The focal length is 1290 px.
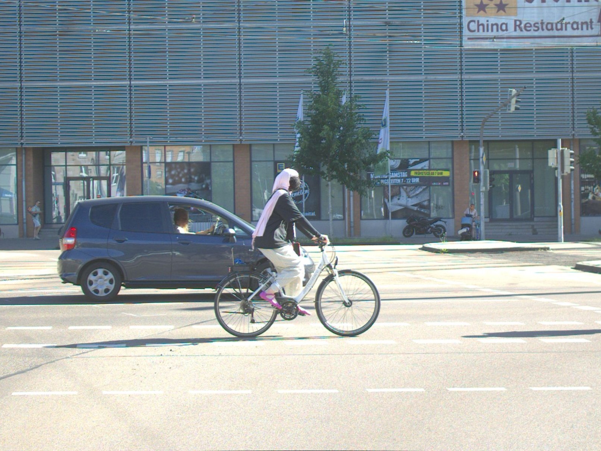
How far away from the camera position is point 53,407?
374 inches

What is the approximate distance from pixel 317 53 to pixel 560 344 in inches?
1964

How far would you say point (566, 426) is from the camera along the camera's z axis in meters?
9.06

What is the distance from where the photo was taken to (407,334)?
47.2 ft

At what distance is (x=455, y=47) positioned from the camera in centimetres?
6216

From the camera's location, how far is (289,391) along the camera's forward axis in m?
10.5

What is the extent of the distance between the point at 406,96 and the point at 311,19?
595 cm

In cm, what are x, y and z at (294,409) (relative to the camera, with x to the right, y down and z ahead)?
(-5, 134, 944)

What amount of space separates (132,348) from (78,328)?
6.16 ft

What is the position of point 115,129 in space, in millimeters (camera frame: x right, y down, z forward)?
(-9052, -4681, 62966)

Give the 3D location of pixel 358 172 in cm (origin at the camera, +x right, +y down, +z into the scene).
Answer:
(245, -224, 5476)

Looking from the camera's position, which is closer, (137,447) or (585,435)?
(137,447)

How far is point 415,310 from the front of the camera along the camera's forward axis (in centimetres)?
1711

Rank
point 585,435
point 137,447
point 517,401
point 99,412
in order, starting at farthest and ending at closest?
1. point 517,401
2. point 99,412
3. point 585,435
4. point 137,447

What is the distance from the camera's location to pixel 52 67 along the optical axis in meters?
63.0

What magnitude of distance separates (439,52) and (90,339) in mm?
50170

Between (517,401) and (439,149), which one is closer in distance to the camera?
(517,401)

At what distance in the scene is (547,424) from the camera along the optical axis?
895cm

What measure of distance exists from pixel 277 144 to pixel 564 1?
15396 mm

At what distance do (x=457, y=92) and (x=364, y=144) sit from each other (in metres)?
10.6

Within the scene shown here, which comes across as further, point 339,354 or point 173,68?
point 173,68

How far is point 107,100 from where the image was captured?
62913 millimetres

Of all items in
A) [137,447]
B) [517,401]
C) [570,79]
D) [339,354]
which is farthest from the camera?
[570,79]
